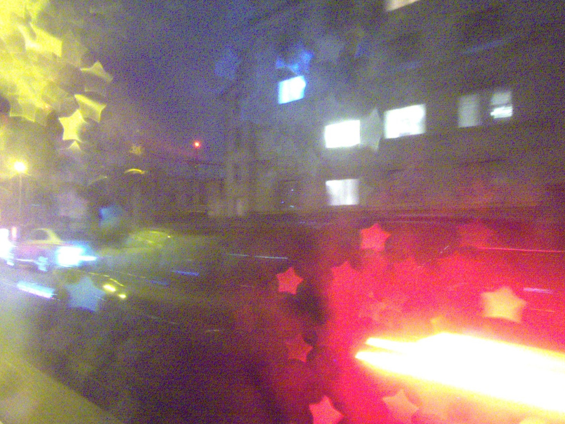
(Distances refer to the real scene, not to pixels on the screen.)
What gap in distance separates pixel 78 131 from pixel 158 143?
41.2 feet

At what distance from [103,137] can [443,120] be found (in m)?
21.1

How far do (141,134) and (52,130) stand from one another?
9702 millimetres

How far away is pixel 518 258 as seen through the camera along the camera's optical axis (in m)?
1.66

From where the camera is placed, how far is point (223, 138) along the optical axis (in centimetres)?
3564

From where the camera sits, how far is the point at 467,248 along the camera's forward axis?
167cm

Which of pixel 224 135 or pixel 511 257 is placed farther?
pixel 224 135

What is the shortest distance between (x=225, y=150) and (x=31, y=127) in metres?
15.9

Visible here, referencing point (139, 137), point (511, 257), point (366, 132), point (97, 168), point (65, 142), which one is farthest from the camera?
point (97, 168)

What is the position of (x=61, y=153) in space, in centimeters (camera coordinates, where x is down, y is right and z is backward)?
(-356, -1380, -2238)

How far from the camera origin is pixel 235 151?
33.3 m

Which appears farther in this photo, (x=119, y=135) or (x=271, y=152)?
(x=271, y=152)

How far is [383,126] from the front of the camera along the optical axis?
18525mm

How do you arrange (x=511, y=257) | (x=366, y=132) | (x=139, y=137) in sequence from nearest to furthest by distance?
(x=511, y=257)
(x=139, y=137)
(x=366, y=132)

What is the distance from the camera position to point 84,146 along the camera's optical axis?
902 inches

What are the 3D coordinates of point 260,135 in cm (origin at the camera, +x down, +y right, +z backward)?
(-448, -138, -2289)

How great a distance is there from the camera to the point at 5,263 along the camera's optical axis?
1240cm

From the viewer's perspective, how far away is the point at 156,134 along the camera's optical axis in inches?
661

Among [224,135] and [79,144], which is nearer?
[79,144]

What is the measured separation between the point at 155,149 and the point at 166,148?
56 centimetres

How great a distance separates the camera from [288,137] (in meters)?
22.0

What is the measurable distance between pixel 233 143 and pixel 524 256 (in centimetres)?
3307

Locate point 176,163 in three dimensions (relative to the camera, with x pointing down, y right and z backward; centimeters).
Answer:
(-208, -471, -1635)
